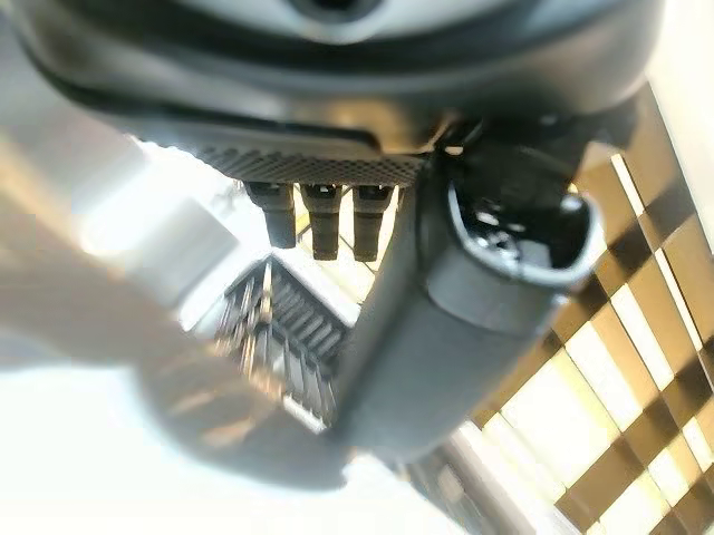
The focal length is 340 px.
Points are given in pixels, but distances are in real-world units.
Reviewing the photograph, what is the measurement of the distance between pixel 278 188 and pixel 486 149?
8.8 centimetres

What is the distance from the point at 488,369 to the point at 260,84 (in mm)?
61

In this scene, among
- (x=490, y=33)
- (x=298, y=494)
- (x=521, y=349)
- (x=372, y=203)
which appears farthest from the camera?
(x=372, y=203)

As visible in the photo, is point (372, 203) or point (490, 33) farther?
point (372, 203)

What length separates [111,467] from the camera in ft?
0.221

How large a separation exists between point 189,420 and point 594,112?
118 millimetres

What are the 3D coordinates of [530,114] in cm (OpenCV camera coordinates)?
(2.3, -2.5, 5.0)

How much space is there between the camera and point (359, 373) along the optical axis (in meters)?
0.080

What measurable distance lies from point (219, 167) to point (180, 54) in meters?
0.033

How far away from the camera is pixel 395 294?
0.064 metres

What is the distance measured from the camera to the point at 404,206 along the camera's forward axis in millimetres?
64

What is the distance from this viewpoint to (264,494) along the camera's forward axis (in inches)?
3.33

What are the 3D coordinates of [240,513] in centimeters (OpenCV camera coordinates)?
(-2.9, 5.1, 7.4)

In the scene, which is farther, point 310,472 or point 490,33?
point 310,472

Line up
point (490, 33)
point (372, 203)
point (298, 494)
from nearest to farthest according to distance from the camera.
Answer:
point (490, 33) → point (298, 494) → point (372, 203)

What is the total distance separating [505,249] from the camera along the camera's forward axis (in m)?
0.050

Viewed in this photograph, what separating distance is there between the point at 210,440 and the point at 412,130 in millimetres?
93

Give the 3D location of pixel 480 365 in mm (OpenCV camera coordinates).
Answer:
(20, 16, 64)

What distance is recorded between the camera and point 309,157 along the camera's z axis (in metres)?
0.066

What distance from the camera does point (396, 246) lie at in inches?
2.52

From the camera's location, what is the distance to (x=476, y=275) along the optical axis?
0.168 ft

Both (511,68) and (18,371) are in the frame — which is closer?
(511,68)

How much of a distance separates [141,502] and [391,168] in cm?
8.0
